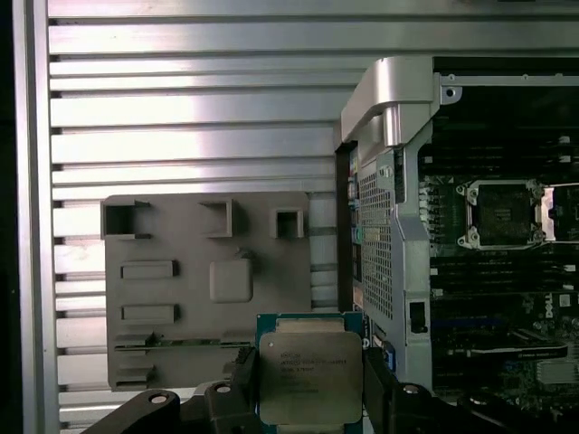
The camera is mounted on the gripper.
The direct distance between the cpu near x=310, y=376 and the spot at x=547, y=113 works out to 0.333 m.
The direct distance between the spot at x=424, y=278 and the spot at x=133, y=118 works out to 0.337 m.
The direct distance between the spot at x=184, y=215 and the spot at x=110, y=235 works out to 0.074 m.
The direct distance between the spot at x=329, y=64 and the spot at x=535, y=248 works out to 0.301 m.
